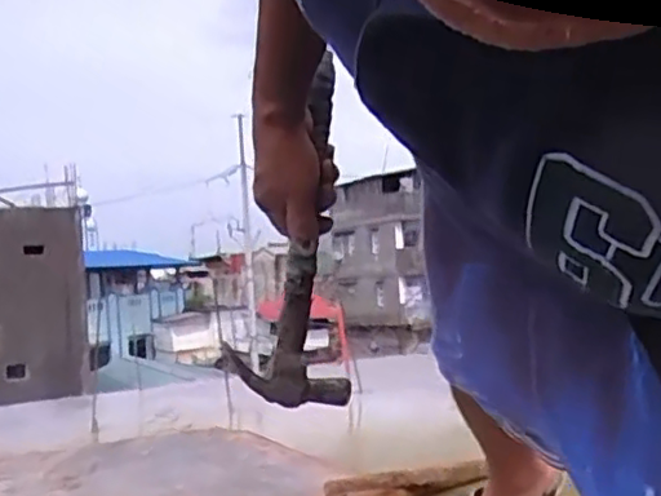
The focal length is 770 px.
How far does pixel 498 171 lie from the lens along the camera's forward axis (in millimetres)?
283

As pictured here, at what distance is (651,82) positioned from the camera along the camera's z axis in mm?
250

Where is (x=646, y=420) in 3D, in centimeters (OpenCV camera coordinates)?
(19.3, 10.6, 48.2)

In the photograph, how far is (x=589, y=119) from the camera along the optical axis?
0.857 feet

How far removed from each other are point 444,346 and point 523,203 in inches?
22.58

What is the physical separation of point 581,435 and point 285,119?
0.35 m

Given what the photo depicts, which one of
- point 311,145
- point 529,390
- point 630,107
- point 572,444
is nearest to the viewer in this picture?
point 630,107

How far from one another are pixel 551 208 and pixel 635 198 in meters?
0.04

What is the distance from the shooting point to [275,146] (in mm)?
681

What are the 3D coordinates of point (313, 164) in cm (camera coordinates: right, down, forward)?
(-1.6, -7.6, 70.1)

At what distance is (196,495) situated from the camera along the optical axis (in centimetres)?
243.5

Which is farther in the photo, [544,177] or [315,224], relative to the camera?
[315,224]

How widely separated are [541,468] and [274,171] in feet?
2.39

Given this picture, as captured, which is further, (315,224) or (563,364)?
(315,224)

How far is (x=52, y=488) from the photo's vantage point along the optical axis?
2.40 metres

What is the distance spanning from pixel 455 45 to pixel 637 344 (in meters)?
0.31

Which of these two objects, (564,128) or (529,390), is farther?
(529,390)

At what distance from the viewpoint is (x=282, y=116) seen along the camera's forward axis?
67.6cm

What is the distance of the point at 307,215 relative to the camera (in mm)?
701

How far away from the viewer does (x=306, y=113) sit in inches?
27.72

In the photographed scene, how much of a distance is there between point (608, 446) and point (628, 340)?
2.73 inches

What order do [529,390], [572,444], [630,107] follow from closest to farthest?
[630,107] → [572,444] → [529,390]

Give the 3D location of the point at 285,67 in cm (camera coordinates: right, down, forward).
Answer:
(-3.8, -15.5, 66.4)
